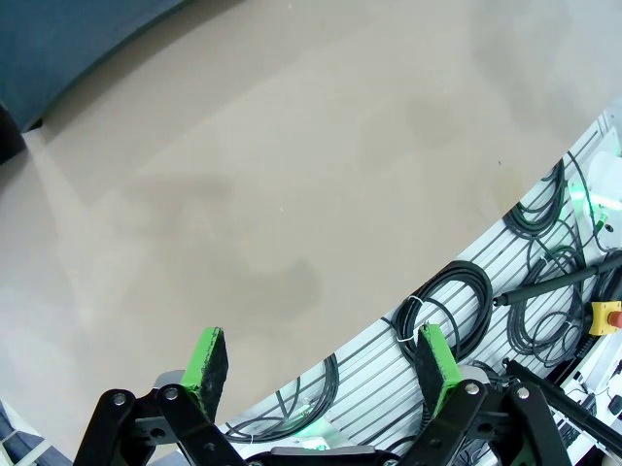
Which of these is closer to the viewer: the surface at [406, 302] or the surface at [60, 333]?
the surface at [60, 333]
How far from the camera would you say the surface at [418, 413] is (centimetres)?
~54.8 centimeters
Work out how far the surface at [82, 337] is from the camera's viewpoint. (in centimetres)
~26.6 centimeters
Not the pixel distance, the real one: how far is the surface at [418, 413] from the surface at [82, 337] (centimetres)?
~53.9 centimeters
Give the depth of the surface at [467, 235] relative to the camera. (in centimetres)
~32.8 centimeters
Between the surface at [296, 402] and the surface at [13, 201], which is at greater depth?
the surface at [296, 402]
Distance of the surface at [60, 333] relative to the surface at [296, 402] (centimetres)?
~34.6 centimeters
